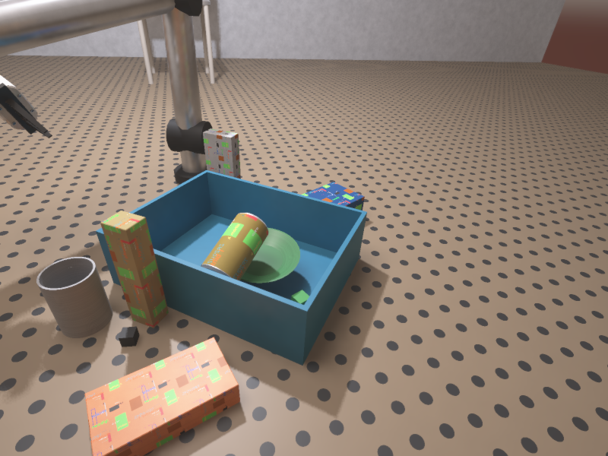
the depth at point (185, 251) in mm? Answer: 736 millimetres
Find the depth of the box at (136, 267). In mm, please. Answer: 491 millimetres
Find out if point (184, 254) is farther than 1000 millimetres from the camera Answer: nope
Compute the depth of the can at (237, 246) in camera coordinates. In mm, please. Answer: 549 millimetres
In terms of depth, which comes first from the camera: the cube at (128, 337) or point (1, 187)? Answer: the cube at (128, 337)
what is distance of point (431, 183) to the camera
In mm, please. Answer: 1102 millimetres
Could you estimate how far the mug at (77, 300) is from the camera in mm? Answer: 506 millimetres
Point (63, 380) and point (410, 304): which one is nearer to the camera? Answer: point (63, 380)
